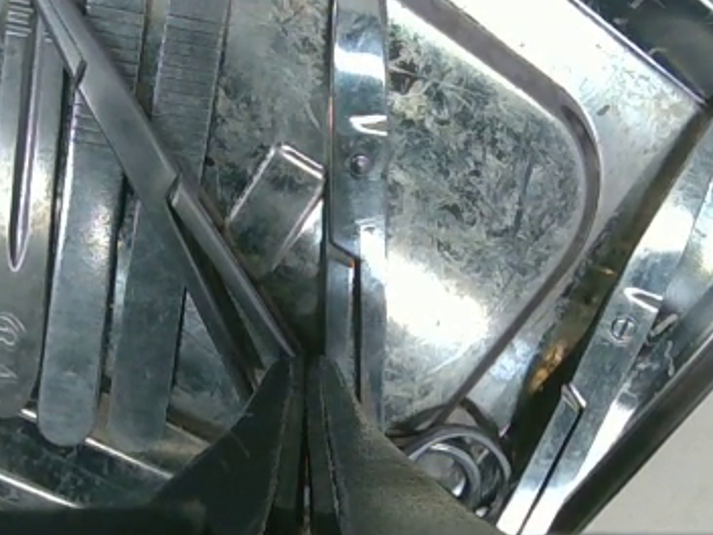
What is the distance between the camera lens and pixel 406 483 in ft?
0.286

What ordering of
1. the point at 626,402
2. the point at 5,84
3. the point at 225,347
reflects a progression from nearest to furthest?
the point at 5,84 < the point at 225,347 < the point at 626,402

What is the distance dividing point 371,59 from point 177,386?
2.73 inches

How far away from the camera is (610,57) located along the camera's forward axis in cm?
14.0

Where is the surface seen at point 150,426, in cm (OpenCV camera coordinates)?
(-3.9, 3.0, 15.0)

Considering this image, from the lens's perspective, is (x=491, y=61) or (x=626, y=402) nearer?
(x=491, y=61)

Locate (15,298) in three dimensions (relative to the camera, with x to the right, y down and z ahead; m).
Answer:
(-0.060, 0.006, 0.137)

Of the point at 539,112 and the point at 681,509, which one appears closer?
the point at 539,112

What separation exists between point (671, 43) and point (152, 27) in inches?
3.47

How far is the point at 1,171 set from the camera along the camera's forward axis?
129 millimetres

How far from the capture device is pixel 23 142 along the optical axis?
0.128 m

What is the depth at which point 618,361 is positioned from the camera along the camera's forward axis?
0.162 metres

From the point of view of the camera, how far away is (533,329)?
6.19 inches

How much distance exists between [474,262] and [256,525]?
8.8 cm

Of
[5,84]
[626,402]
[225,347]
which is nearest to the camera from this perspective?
[5,84]

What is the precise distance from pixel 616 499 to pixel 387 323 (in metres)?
0.073

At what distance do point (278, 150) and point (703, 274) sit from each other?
0.086 m

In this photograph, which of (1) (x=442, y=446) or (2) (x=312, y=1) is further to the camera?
(1) (x=442, y=446)

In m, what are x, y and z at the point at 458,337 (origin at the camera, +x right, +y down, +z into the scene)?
(0.020, 0.014, 0.155)

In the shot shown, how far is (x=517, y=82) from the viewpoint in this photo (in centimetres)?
13.9

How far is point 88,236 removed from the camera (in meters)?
0.135

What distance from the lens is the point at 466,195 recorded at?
5.69 inches
